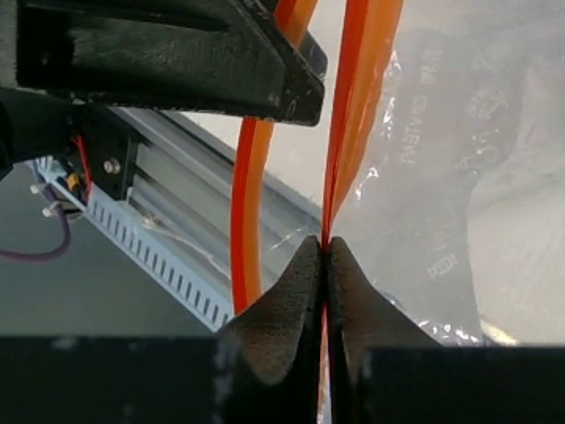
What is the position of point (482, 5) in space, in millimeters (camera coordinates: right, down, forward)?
(101, -106, 299)

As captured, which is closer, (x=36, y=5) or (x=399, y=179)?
(x=36, y=5)

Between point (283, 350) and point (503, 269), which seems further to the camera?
point (503, 269)

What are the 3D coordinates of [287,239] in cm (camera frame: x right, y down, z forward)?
(0.3, 1.7, 43.4)

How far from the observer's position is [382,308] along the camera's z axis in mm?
97

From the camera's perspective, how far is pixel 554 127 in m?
0.30

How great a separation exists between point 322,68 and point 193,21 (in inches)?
1.67

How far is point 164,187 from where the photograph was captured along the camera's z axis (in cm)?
50.7

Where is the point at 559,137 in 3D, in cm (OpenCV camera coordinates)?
(13.8, -3.8, 29.5)

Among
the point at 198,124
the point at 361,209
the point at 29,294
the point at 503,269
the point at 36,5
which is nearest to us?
the point at 36,5

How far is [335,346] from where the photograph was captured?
0.268 feet

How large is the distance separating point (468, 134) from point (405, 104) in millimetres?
41

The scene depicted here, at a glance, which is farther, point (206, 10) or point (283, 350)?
point (206, 10)

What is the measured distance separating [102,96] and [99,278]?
474mm

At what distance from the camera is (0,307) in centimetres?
78.4

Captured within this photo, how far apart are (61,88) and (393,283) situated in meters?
0.27

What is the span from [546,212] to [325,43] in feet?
0.53

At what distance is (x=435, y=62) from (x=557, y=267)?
0.13 meters

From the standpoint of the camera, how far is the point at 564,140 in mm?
295

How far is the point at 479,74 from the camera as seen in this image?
312mm

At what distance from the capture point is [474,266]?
35.0cm

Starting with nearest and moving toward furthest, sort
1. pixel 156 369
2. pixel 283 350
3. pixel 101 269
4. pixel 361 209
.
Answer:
1. pixel 156 369
2. pixel 283 350
3. pixel 361 209
4. pixel 101 269

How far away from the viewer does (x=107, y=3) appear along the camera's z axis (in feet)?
0.51
